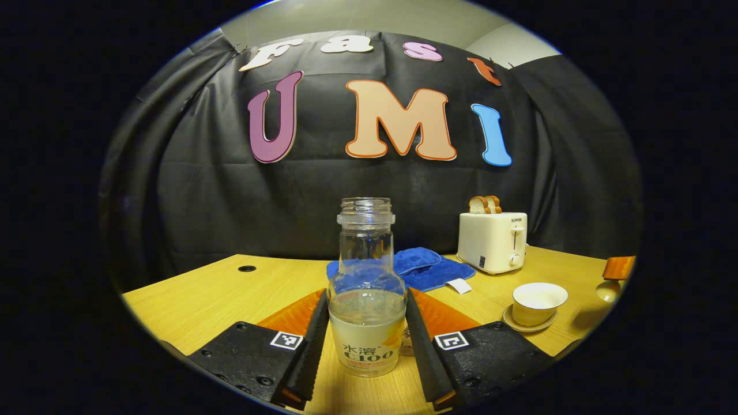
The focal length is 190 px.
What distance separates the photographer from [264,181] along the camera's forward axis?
455 mm

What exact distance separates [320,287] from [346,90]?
605mm

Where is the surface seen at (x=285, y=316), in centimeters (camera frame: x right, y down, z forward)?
(-5.0, 7.2, 8.5)

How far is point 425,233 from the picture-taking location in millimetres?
515

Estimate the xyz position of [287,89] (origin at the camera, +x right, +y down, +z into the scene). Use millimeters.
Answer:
(-216, -366, 351)

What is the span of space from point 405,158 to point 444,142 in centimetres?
14.7

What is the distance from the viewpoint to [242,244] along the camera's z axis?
1.566 feet

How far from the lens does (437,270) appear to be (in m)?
0.394

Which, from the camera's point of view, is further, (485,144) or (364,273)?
(485,144)

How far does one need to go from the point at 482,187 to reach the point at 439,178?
6.51 inches

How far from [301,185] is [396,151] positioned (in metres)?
0.277

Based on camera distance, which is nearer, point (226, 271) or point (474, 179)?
point (226, 271)

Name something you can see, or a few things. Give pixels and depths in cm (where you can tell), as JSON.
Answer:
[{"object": "wooden table", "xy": [207, 300]}, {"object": "white toaster", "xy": [493, 241], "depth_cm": 32.9}, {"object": "clear water bottle", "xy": [365, 323]}, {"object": "white teacup", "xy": [539, 300]}, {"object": "folded blue towel", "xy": [426, 268], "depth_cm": 41.3}]

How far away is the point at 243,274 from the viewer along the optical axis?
36.2 centimetres

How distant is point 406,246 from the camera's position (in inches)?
20.39

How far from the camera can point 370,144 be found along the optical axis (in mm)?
462

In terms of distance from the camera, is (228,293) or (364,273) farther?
(228,293)

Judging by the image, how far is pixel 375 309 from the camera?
0.096 m
